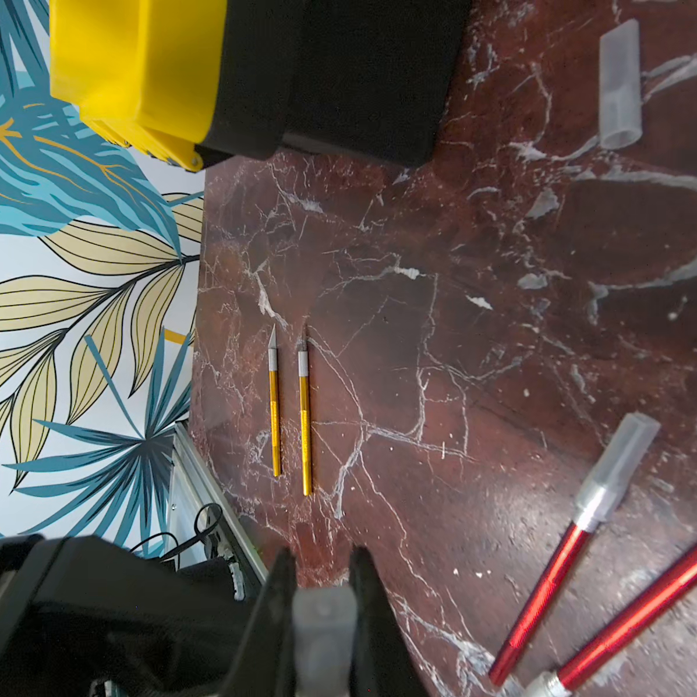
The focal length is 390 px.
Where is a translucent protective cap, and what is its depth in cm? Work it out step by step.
Position in the image: (600, 496)
Opposite edges: (580, 528), (646, 416)
Size in the image = sqrt((646 - 580)**2 + (528 - 416)**2) = 130 px
True size ~ 4.9 cm
Distance from the camera = focal length * true size / size in the image = 390 * 4.9 / 130 = 14.7 cm
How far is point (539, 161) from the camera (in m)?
0.176
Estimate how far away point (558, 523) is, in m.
0.172
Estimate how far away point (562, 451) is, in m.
0.170
